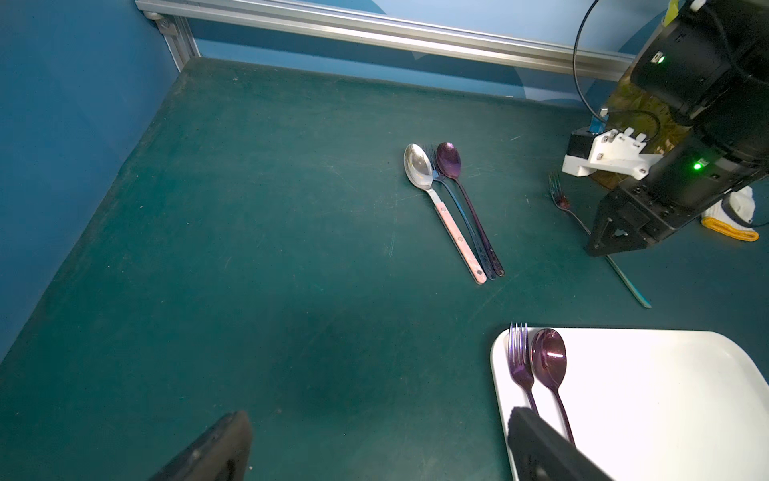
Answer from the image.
Please say whether the silver spoon near (417,166) appears left or right of the fork near (556,193) in the photo. Answer in JSON.
=> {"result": "left"}
Which sideways direction is away from the purple spoon near (447,154) for the gripper, left or right? Answer in JSON.
=> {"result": "left"}
